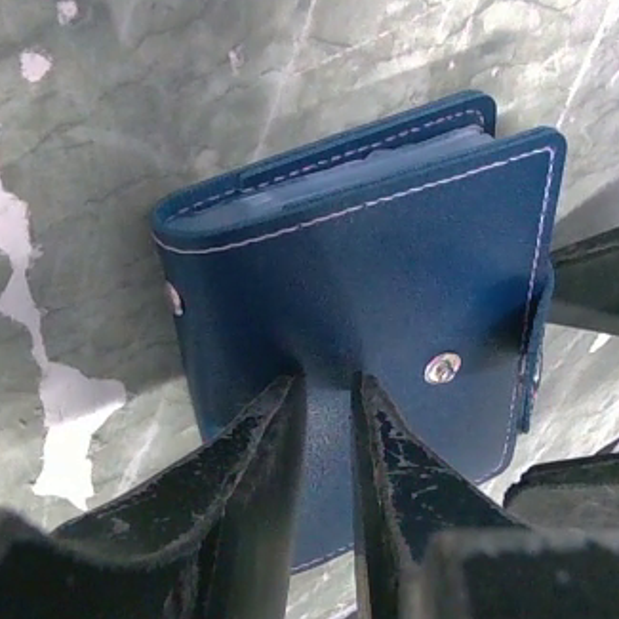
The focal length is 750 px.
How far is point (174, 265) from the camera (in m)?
0.12
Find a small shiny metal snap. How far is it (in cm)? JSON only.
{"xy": [440, 372], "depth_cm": 16.4}
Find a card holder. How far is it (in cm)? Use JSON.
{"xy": [402, 273], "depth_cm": 14.0}
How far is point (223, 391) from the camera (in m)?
0.14
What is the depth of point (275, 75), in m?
0.12
